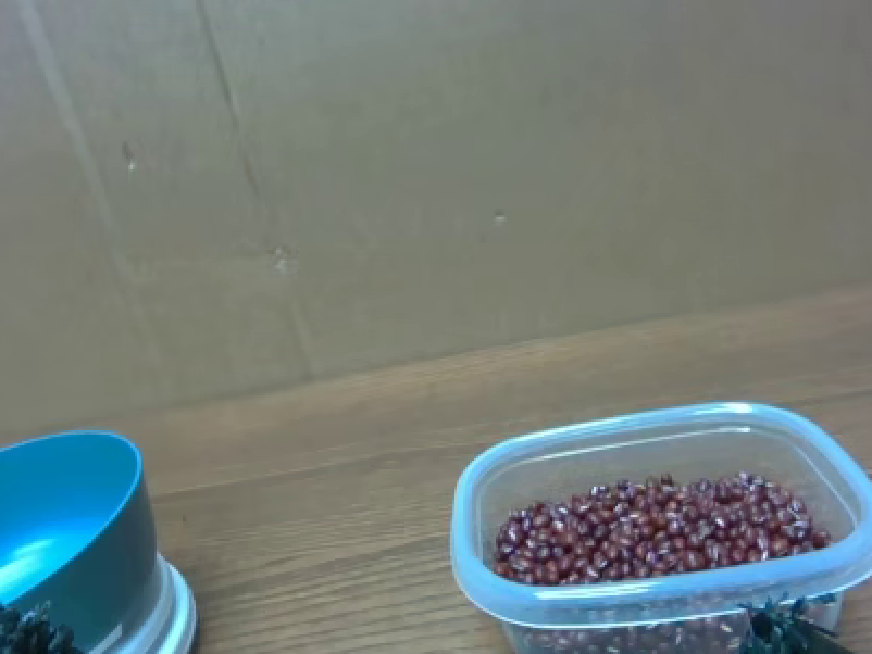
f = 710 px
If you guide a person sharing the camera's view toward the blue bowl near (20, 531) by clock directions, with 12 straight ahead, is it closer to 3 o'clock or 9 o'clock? 9 o'clock
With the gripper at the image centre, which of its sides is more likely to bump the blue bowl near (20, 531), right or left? left
